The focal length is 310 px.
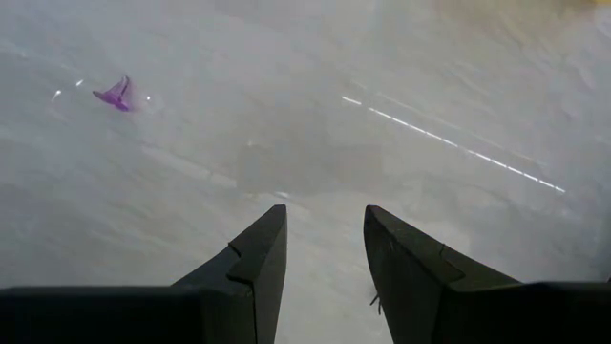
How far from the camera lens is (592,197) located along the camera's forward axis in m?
0.219

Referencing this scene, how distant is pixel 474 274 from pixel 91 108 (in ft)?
0.792

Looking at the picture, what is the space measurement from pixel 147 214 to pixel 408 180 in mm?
184

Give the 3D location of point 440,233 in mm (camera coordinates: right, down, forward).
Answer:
(97, 44, 222)

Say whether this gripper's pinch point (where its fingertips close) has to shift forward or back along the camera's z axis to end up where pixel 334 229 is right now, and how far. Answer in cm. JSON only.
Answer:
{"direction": "forward", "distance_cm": 11.1}

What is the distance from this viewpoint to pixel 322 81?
208mm

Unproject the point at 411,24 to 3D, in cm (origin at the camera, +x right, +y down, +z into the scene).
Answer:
(7.0, -9.7, 20.4)

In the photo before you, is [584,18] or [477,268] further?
[584,18]

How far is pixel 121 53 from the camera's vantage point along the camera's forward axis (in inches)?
8.12

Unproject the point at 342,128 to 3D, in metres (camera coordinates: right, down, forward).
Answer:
(0.025, -0.029, 0.212)

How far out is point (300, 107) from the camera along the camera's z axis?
8.27 inches

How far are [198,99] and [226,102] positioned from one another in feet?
0.064

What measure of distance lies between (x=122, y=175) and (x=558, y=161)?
305mm

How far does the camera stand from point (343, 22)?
0.668 ft

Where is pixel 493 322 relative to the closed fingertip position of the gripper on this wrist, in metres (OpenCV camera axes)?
(0.019, 0.005, -0.061)

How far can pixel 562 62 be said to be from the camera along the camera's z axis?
0.682 feet

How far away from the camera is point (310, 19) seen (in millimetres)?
203

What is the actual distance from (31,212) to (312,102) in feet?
0.700

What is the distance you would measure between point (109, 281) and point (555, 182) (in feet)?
1.073

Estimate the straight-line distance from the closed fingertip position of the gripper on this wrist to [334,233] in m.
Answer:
0.115

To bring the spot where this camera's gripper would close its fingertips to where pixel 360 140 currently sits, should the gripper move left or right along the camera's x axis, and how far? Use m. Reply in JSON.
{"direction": "right", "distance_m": 0.027}

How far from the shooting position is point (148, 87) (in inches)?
8.22

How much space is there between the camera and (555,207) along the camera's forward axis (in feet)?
0.721

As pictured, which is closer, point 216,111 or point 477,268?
point 477,268

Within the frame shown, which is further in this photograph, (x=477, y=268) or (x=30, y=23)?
(x=30, y=23)
